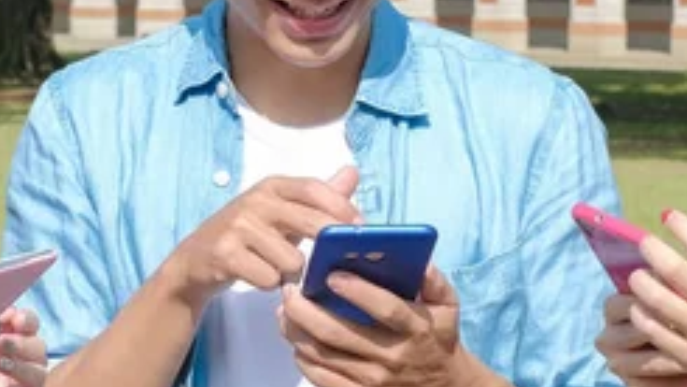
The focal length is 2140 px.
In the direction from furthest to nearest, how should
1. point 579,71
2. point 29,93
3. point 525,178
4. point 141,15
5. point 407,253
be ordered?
point 141,15
point 579,71
point 29,93
point 525,178
point 407,253

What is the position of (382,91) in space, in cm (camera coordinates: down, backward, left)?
(-14, -286, -5)

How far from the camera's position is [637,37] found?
1671 inches

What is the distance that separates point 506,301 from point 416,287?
0.32 meters

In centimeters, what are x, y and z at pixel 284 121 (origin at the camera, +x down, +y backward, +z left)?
(-10, -294, 8)

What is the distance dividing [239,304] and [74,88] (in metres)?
0.38

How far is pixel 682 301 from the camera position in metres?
2.46

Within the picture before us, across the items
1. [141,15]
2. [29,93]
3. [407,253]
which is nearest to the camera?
[407,253]

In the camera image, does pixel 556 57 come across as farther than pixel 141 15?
No

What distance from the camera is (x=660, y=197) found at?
620 inches

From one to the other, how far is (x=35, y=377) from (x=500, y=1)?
41.6 m

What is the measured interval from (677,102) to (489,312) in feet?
82.4

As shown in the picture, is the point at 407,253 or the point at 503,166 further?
the point at 503,166

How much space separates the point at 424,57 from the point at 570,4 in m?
40.4

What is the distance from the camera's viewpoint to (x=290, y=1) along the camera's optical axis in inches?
107

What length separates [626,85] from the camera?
31.5 m

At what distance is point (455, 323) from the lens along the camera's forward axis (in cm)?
252

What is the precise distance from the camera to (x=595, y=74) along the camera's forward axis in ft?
114

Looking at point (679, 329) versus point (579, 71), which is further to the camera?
point (579, 71)

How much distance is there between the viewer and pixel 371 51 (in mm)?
2898

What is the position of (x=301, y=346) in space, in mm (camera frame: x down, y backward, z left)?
(179, -2520, 50)

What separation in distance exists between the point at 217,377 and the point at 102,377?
0.60 ft

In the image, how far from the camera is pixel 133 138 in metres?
2.88
